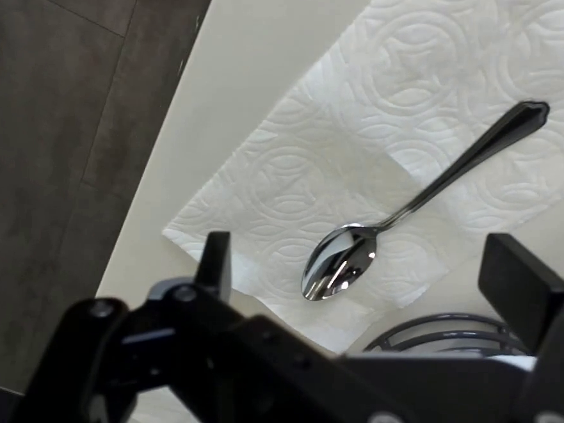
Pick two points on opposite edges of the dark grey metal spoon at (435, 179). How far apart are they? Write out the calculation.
Physical span ~ 18.9 cm
Opposite edges: (302, 290), (531, 101)
Span in pixels = sqrt((531 - 302)**2 + (290 - 101)**2) = 297 px
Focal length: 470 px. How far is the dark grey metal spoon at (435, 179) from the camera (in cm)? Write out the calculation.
Depth = focal length * physical span / span in pixels = 470 * 18.9 / 297 = 29.9 cm
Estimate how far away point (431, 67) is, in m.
0.26
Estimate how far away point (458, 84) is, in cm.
26.3
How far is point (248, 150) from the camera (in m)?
0.29
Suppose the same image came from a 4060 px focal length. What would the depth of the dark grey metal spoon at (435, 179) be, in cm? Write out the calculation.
Depth = focal length * physical span / span in pixels = 4060 * 18.9 / 297 = 258.4 cm
